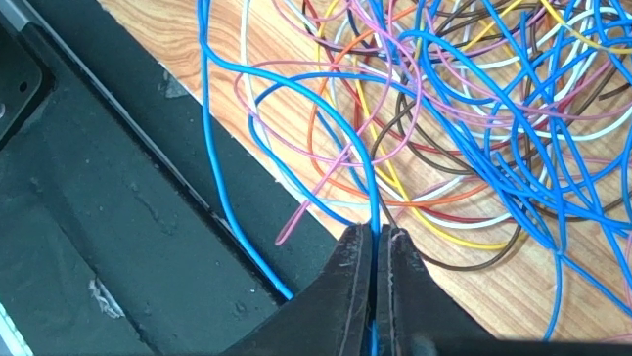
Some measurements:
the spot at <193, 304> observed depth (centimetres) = 30.7
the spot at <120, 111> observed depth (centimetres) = 37.3
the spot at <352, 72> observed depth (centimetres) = 28.5
